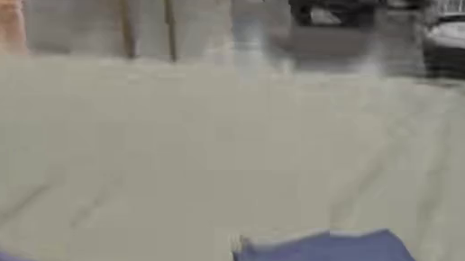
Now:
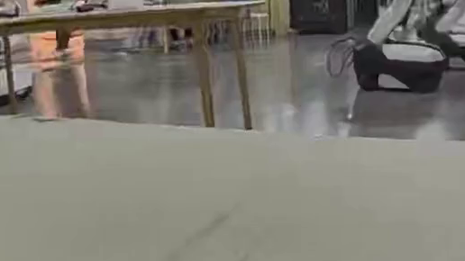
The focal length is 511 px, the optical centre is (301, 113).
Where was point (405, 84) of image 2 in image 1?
[339, 19]
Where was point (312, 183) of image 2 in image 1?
[202, 115]
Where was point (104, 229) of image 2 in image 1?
out of view
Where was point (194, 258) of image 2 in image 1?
[69, 189]
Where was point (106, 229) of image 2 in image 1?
out of view
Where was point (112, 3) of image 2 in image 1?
out of view
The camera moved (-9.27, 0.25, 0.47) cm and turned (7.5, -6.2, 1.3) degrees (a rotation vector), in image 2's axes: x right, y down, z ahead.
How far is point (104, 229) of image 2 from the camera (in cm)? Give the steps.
In image 1: out of view, so can't triangulate
Estimated depth ≈ 68.6 cm
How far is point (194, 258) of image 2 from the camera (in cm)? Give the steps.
In image 1: (69, 189)
Lens distortion: too large to triangulate
Estimated depth ≈ 60.7 cm
